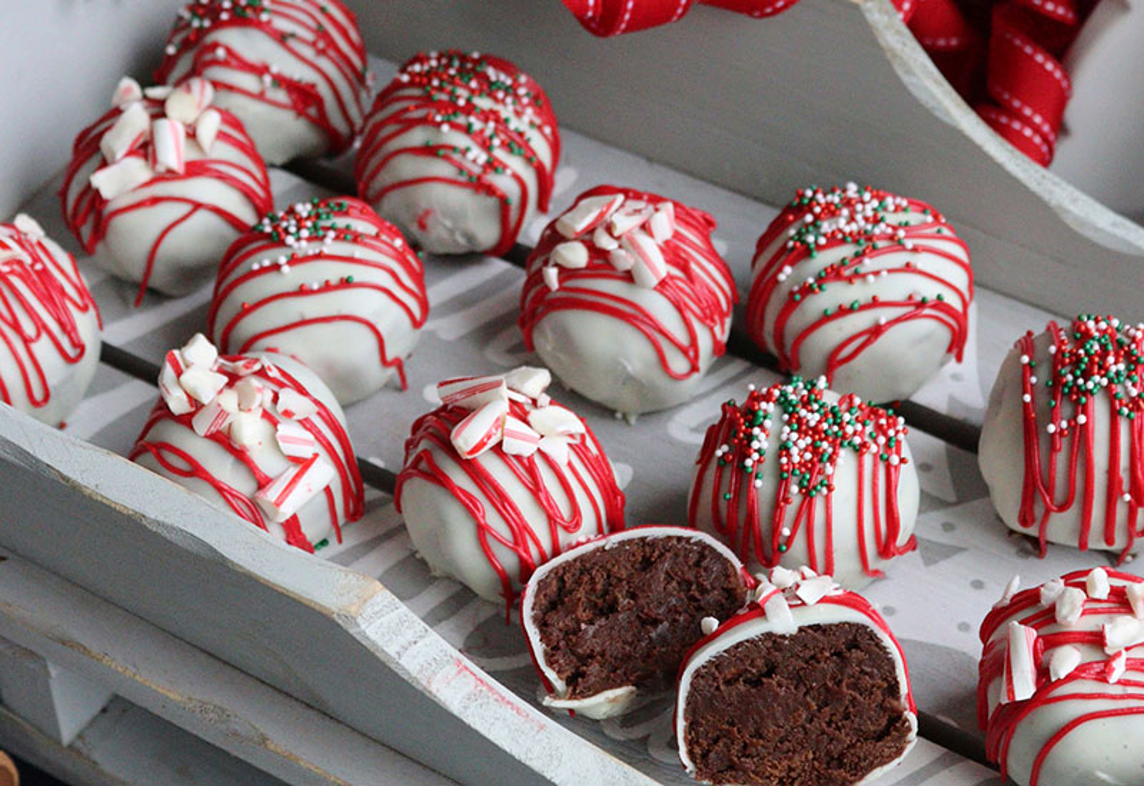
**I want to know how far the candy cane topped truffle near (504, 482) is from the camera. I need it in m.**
0.350 m

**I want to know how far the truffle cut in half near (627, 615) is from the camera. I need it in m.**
0.341 m

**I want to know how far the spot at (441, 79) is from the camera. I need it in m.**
0.407 m

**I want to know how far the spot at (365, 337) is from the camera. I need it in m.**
0.379 m

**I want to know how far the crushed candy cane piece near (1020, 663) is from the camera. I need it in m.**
0.327 m

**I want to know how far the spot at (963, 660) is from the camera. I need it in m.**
0.358 m

